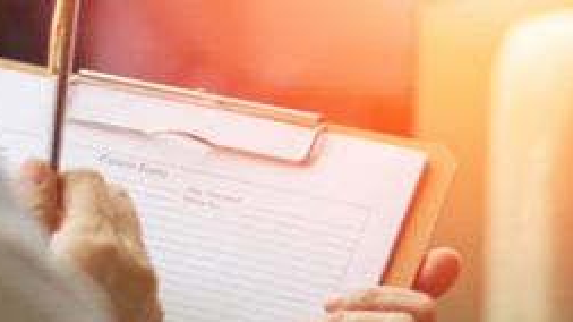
I'd like to know the distance between the metal clip on clipboard at pixel (x=220, y=109) and the spot at pixel (x=272, y=241). Report lengths in m. 0.079 m
Need depth of the metal clip on clipboard at pixel (x=220, y=109) from the camera. Report lengths in m. 1.076 m
Quick check: how far is the spot at pixel (x=223, y=246) from the spot at pixel (x=549, y=298) (m)? 0.453 m
what is distance of the spot at pixel (x=223, y=246) to the camera
Report lengths in m. 1.035 m
Let me know the depth of the spot at pixel (x=386, y=250). Report lengths in m. 1.032 m
Identify whichever of the spot at pixel (x=272, y=241) and the spot at pixel (x=549, y=298) lies farther from the camera. the spot at pixel (x=549, y=298)
